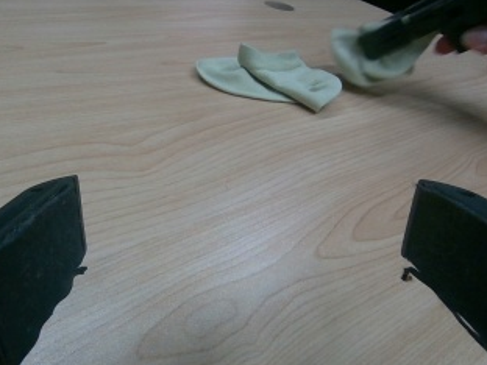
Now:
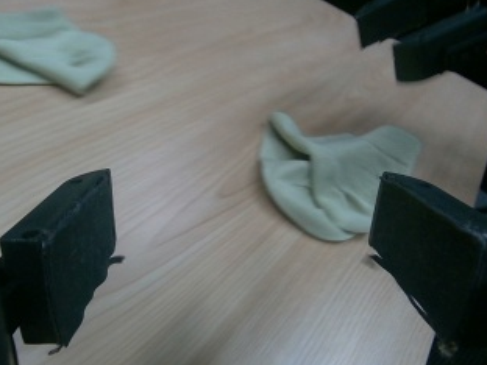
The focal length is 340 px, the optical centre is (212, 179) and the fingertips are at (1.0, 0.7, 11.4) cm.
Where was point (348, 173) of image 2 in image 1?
out of view
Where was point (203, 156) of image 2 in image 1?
[416, 166]
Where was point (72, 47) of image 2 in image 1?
[307, 78]
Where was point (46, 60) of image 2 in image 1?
[292, 85]
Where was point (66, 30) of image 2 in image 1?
[301, 67]
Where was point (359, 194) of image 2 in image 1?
out of view
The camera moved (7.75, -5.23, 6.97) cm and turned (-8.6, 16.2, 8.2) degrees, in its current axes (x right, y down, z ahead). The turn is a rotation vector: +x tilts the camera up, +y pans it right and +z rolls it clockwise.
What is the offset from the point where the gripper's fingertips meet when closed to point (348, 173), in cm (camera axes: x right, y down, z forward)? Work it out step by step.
Same point in image 1: out of view, so can't triangulate
Estimated depth ~ 21.8 cm
Right of the camera = (x - centre x) * depth / focal length = (348 - 212) * 21.8 / 340 = 8.7 cm
Down from the camera = (y - centre y) * depth / focal length = (173 - 179) * 21.8 / 340 = -0.4 cm
Offset = (right, down, depth) - fingertips = (8.7, -0.4, 21.8) - (1.0, 0.7, 11.4) = (7.7, -1.1, 10.4) cm
Between the fingers? no
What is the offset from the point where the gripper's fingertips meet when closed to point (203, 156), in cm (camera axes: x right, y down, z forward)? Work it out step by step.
Same point in image 1: (416, 166)
Lens distortion: small
With the camera's turn undone = (416, 166) rotated by (8.6, -16.2, -8.2) degrees = (298, 98)
Shift in x = 298 - 203 = 95 px
Pixels from centre = 298 - 212 = 86 px
Depth = (focal length * move right - pixels from centre * move ahead) / shift = (340 * 7.75 - 86 * 6.97) / 95 = (2635 - 599.42) / 95 = 2035.58 / 95 = 21.4 cm
Right of the camera = (x - centre x) * depth / focal length = (203 - 212) * 21.4 / 340 = -0.6 cm
Down from the camera = (y - centre y) * depth / focal length = (156 - 179) * 21.4 / 340 = -1.4 cm
Offset = (right, down, depth) - fingertips = (-0.6, -1.4, 21.4) - (1.0, 0.7, 11.4) = (-1.6, -2.1, 10.0) cm
Between the fingers? no
